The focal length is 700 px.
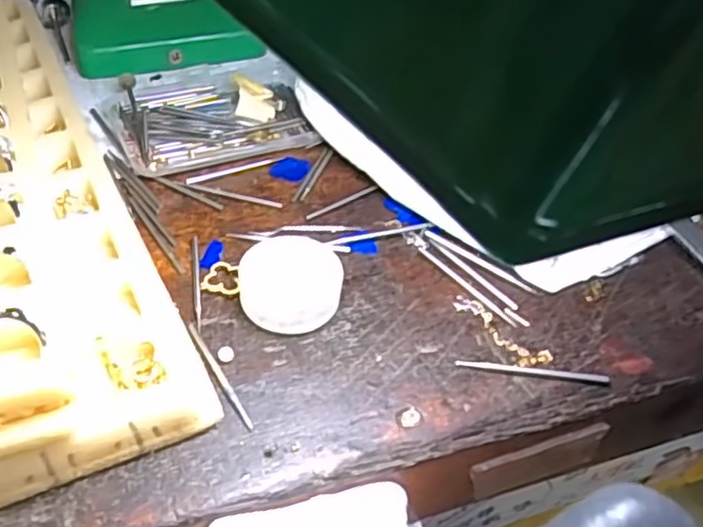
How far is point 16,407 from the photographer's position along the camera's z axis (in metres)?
0.16

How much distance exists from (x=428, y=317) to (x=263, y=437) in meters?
0.07

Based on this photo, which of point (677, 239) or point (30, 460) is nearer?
point (30, 460)

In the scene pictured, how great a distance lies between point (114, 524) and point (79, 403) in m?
0.03

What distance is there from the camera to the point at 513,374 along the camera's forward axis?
214 mm

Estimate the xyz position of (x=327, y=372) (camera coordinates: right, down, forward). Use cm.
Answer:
(-0.7, 3.3, 20.8)

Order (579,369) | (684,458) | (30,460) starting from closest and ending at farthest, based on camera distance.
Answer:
(30,460) < (579,369) < (684,458)

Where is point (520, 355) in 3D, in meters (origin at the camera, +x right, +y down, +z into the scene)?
(0.051, 0.028, 0.218)

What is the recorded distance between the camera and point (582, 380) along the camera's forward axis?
21.4 centimetres

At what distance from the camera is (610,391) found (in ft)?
0.70

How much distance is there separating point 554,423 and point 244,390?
90mm

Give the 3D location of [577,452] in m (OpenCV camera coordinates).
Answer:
(0.070, 0.059, 0.225)

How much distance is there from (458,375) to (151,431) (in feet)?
0.30

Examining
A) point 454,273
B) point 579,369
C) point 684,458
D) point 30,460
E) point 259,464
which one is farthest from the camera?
point 684,458

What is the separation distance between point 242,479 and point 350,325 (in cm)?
6.2

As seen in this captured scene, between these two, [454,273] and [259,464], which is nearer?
[259,464]

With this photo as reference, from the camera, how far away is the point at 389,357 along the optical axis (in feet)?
0.70

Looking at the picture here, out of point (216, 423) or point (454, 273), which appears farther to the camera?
point (454, 273)

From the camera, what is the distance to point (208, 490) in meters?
0.18

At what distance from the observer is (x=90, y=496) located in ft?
0.57

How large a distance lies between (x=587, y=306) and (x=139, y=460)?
14.9 cm

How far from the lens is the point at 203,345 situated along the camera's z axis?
0.684 ft

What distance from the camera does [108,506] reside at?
17.1cm
